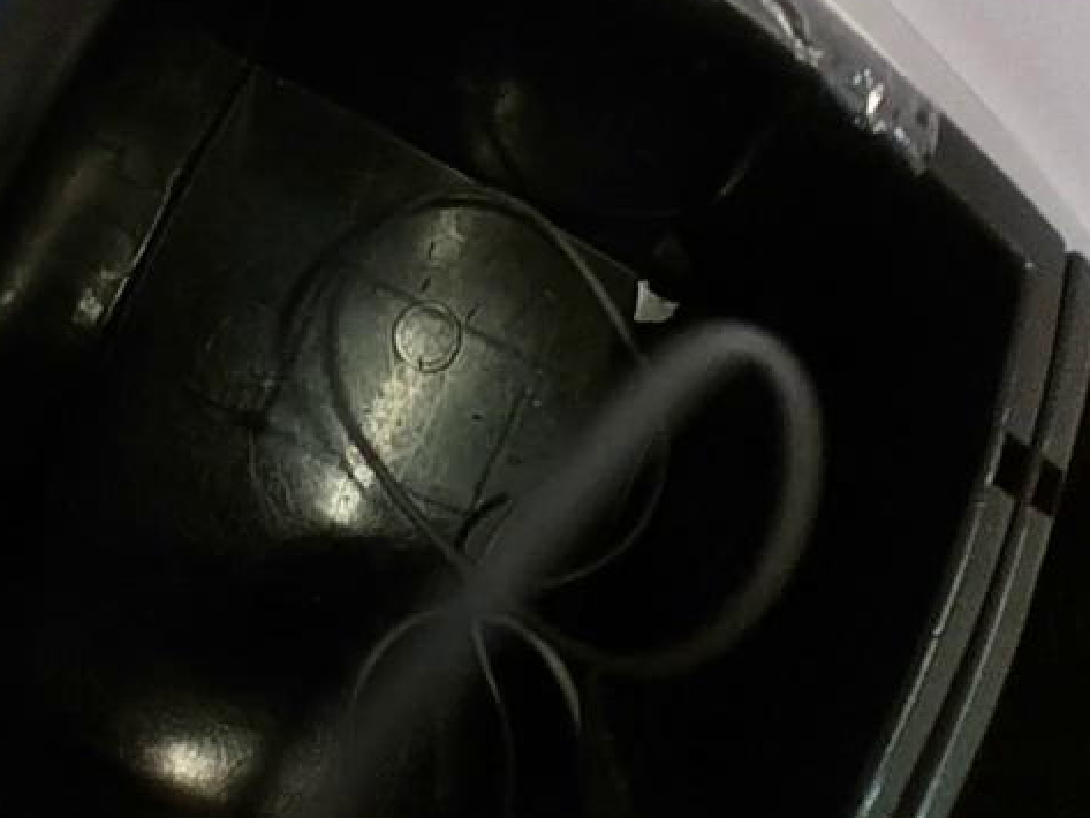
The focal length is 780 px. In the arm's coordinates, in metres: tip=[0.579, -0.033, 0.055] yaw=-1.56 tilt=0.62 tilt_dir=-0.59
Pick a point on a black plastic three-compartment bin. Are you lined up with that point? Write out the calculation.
Black plastic three-compartment bin: pixel (74, 567)
Going straight down, the gripper lands at: (424, 628)
Error right in the picture ≈ -0.060 m
Error up in the picture ≈ 0.014 m
Picture right, in the arm's axes = (cos(yaw), sin(yaw)) = (cos(-1.56), sin(-1.56)) = (0.011, -1.000)
Picture up, in the arm's axes = (-sin(yaw), cos(yaw)) = (1.000, 0.011)
Move = error right * picture right + error up * picture up = -0.060 * (0.011, -1.000) + 0.014 * (1.000, 0.011) = (0.013, 0.060) m
Target = tip + move = (0.579, -0.033) + (0.013, 0.060) = (0.592, 0.027) m
Length of the move = sqrt(0.013^2 + 0.060^2) = 0.061 m
Lined up (within 0.02 m)? 0.061 >= 0.02, so no
